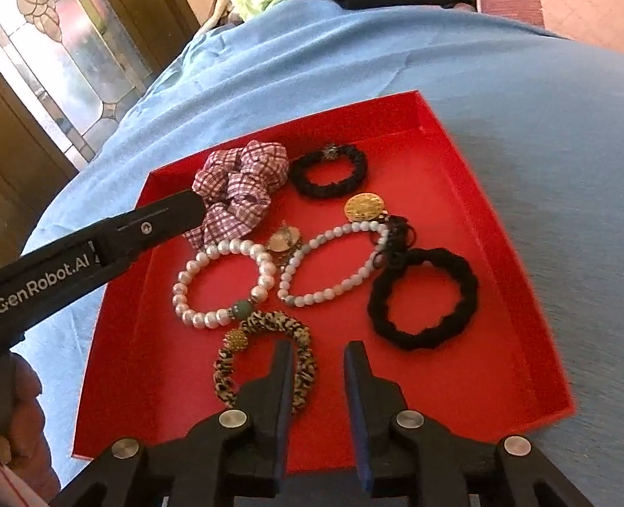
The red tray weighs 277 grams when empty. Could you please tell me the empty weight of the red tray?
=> 277 grams.
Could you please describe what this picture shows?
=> A hand-held gripper is held over a red tray of hair ties and beaded bracelets, which rests on a blue cloth.
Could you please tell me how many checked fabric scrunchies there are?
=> Just one.
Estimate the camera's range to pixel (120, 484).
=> 5.3 centimeters
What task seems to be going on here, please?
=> Picking up or sorting small accessories.
